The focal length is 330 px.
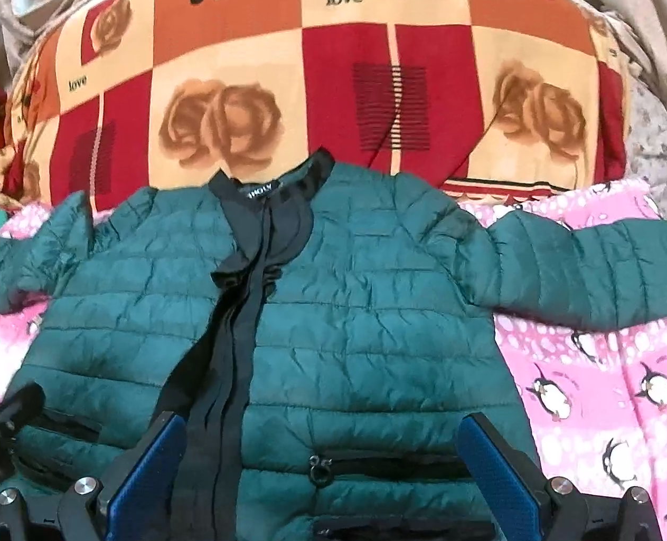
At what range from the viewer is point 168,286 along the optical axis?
0.920 feet

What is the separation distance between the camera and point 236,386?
205 millimetres

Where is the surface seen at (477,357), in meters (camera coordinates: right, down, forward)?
(0.113, 0.064, 0.231)

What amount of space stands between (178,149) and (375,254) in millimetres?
360

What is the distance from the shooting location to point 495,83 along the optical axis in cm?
40.4

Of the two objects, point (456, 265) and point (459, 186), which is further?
point (459, 186)

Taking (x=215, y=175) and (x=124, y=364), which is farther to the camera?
(x=215, y=175)

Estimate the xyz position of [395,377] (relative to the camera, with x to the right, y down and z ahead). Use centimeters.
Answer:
(4.3, 7.3, 21.3)

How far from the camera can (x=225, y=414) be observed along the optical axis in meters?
0.19

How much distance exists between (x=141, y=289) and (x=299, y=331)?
0.17 m

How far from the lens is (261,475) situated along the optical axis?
15.9 cm

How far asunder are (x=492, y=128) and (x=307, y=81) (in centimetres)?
28.3

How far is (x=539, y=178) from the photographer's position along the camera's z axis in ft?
1.39

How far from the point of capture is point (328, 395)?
0.658ft

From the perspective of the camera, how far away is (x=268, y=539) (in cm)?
13.0

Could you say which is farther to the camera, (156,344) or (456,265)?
(456,265)

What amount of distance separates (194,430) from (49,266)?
281mm
